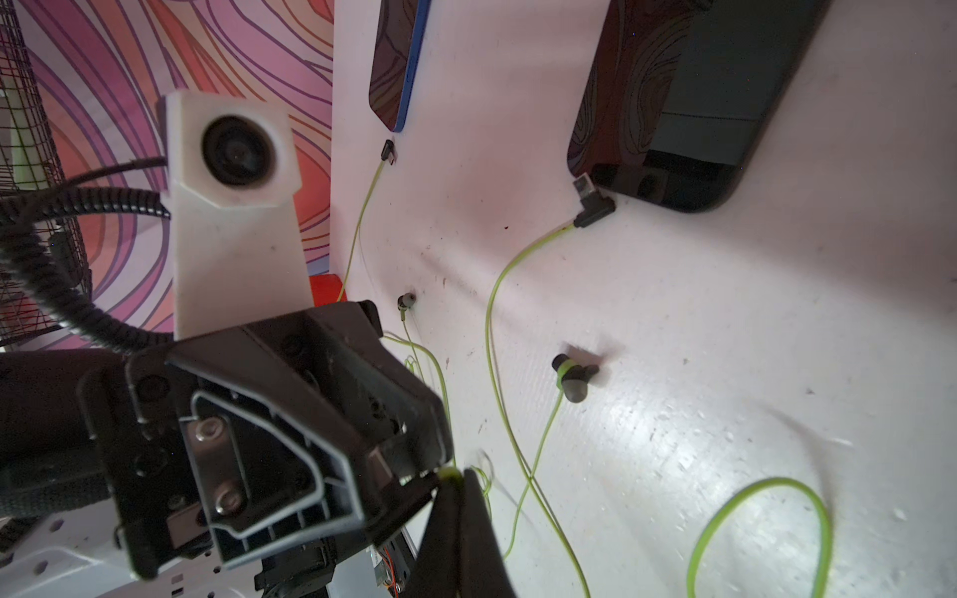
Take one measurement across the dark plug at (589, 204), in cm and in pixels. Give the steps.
Physical size ≈ 2.2 cm
Edges: (575, 178), (598, 220)
Size in the image = √((598 - 575)² + (220 - 178)²) = 48 px
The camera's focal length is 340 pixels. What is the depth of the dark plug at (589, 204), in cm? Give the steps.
Depth = focal length × physical size / size in the image = 340 × 2.2 / 48 = 15.6 cm
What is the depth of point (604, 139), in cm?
15.3
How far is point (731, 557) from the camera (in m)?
0.135
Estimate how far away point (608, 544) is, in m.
0.179
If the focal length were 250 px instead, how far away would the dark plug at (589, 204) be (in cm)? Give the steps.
Depth = focal length × physical size / size in the image = 250 × 2.2 / 48 = 11.5 cm
